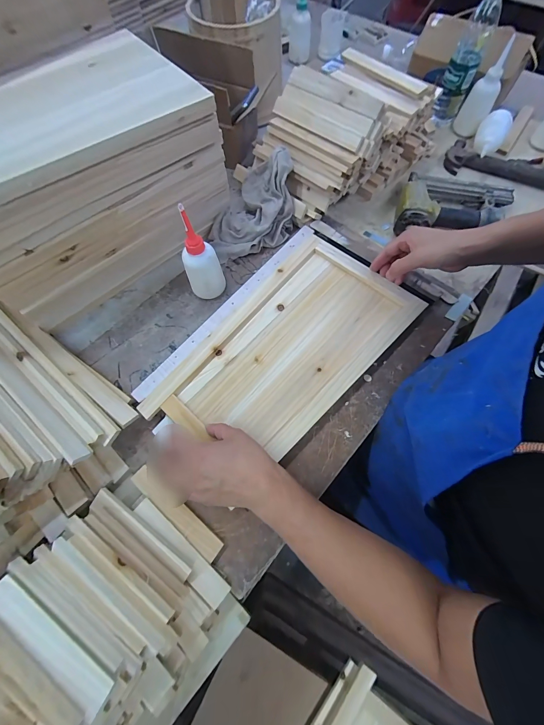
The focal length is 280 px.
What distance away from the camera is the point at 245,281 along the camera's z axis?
533 millimetres

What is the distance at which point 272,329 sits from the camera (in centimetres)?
47.9

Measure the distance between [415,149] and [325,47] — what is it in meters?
0.555

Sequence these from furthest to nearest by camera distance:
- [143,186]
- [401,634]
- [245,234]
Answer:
[245,234], [143,186], [401,634]

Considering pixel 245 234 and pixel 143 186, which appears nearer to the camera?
pixel 143 186

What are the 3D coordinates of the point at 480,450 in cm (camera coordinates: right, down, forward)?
(16.3, 6.9, 21.6)

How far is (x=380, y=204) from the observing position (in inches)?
23.75

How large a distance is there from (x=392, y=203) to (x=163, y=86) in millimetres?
474

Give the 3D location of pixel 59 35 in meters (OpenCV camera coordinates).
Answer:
(-0.339, -0.523, 0.443)

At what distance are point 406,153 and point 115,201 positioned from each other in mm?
605

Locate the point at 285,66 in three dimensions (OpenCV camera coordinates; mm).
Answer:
(41, -895, 835)

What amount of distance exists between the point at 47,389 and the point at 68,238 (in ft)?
0.748

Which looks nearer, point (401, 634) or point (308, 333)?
point (401, 634)

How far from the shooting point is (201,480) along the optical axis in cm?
32.2

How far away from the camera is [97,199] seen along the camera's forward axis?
0.406 meters

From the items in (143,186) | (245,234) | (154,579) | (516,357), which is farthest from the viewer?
(245,234)

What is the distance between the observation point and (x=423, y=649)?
246mm

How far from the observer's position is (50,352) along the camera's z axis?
447 mm

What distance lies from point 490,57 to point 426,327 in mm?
624

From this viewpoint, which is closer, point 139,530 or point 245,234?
point 139,530

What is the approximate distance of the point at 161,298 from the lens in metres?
0.523

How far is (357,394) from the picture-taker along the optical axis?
44.1cm

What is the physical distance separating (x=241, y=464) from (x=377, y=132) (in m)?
0.602
